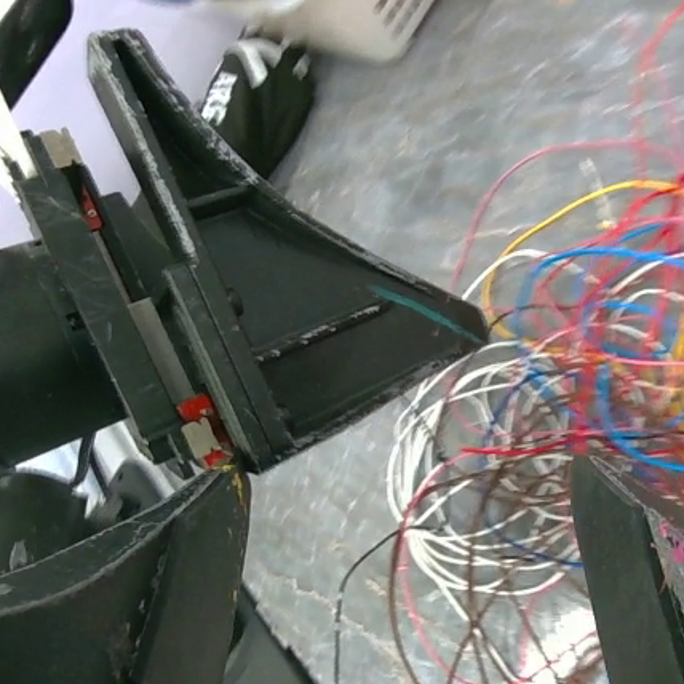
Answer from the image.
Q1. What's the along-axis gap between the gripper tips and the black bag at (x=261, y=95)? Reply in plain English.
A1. Still 41.1 cm.

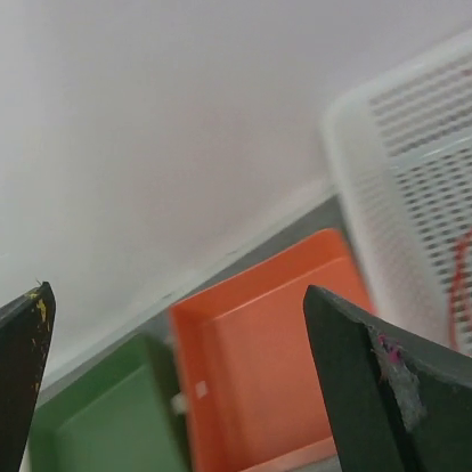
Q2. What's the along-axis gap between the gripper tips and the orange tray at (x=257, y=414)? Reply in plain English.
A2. Still 7.2 cm.

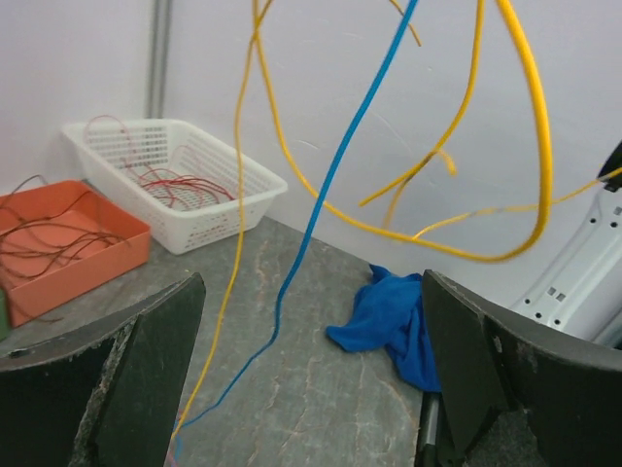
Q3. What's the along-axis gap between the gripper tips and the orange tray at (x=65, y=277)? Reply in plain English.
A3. Still 17.1 cm.

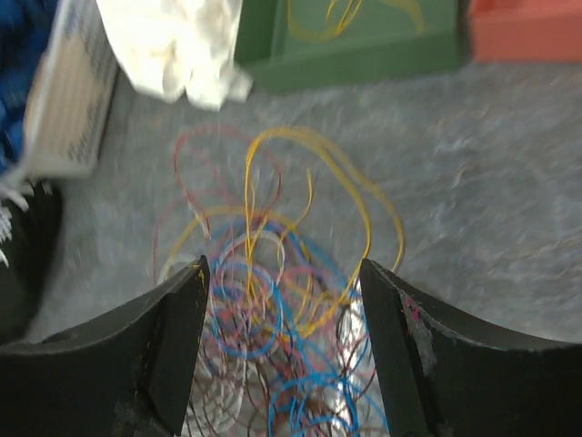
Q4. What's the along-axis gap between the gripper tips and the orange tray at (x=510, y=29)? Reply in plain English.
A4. Still 16.9 cm.

